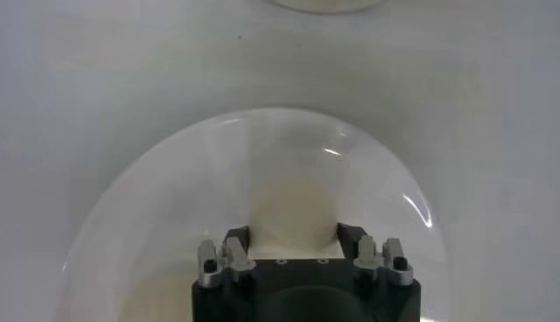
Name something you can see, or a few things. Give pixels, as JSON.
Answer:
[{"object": "baozi", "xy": [293, 210]}]

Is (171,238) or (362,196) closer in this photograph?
(171,238)

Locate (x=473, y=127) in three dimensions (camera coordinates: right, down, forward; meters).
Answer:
(0.198, -0.040, 0.296)

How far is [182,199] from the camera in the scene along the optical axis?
8.76 inches

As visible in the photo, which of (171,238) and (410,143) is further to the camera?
(410,143)

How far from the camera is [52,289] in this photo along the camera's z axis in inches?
8.42

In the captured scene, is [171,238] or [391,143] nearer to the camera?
[171,238]

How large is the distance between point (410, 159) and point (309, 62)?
0.14 m

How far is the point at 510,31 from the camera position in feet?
1.00

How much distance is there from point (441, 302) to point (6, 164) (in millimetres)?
375

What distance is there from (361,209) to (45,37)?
0.933 feet

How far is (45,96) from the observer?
0.21m

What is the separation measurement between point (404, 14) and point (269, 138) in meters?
0.19

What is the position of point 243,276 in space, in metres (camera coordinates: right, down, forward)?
(-0.020, 0.056, 0.148)

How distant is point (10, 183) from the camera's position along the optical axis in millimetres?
208

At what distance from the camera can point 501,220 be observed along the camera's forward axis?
0.30 metres

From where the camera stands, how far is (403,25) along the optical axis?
0.28 metres

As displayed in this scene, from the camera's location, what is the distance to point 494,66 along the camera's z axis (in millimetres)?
301
